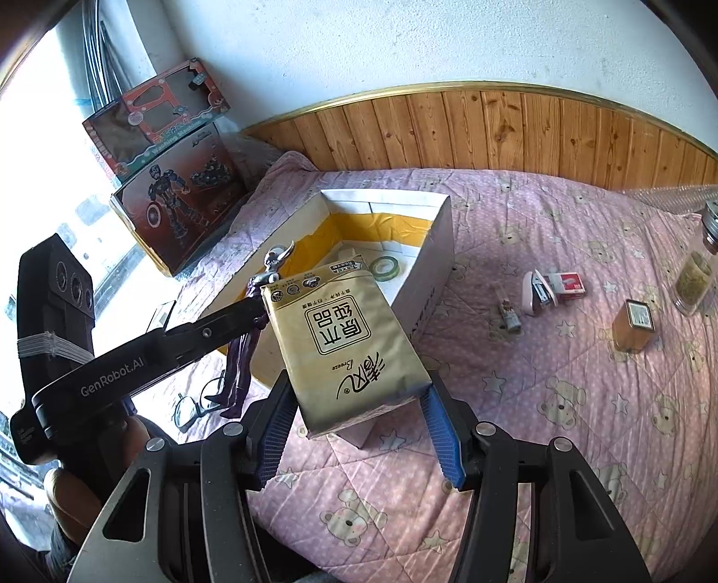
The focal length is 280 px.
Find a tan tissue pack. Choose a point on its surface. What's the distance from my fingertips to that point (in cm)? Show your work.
Where the fingertips would meet: pixel (361, 379), depth ≈ 12.9 cm
Tan tissue pack: pixel (352, 363), depth ≈ 10.5 cm
Ahead = object depth − fingertip depth = 10.5 − 12.9 = -2.4 cm
Right of the fingertips ≈ -0.4 cm
Down from the fingertips ≈ -1.3 cm
Total distance = √(ahead² + right² + down²) = √((-2.4)² + (-0.4)² + (-1.3)²) = 2.8 cm
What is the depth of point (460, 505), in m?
0.202
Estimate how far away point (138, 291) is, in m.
0.737
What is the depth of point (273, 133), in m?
0.756
